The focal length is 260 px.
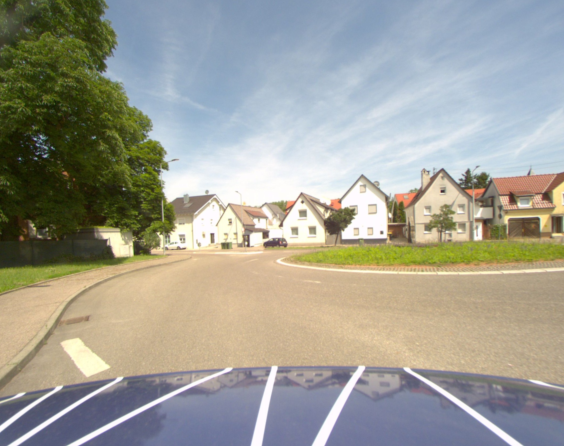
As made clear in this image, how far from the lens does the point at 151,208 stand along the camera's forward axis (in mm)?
21925

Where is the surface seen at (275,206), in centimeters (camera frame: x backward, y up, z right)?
(-5160, 321, -139)

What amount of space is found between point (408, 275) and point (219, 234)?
37520 mm

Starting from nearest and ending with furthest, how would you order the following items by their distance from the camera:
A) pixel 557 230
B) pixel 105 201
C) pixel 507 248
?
pixel 507 248 < pixel 105 201 < pixel 557 230

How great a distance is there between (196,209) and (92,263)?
92.3 ft

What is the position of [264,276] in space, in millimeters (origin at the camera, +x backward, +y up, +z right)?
(-9349, -1975, -661)

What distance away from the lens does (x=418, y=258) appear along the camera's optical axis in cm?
990

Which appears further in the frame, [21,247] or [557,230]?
[557,230]

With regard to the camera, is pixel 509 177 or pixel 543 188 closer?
pixel 543 188

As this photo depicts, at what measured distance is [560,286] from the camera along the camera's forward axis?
5767 millimetres

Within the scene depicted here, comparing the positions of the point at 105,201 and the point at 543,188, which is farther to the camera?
the point at 543,188

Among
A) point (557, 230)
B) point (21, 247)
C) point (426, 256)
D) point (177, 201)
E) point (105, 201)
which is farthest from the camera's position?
point (177, 201)

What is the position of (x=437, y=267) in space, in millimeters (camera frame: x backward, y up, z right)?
(-8727, -1523, 5197)

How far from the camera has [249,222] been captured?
4216 cm

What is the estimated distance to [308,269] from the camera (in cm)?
1023

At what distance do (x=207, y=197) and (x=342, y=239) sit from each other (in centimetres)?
2664

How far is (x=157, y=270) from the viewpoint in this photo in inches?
555

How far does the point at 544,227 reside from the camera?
29865mm

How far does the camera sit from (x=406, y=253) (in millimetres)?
11701

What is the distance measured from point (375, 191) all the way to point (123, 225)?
28554 mm

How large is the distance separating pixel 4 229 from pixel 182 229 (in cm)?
3107

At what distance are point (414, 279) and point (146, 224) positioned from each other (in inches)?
854

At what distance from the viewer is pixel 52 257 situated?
14.9 meters
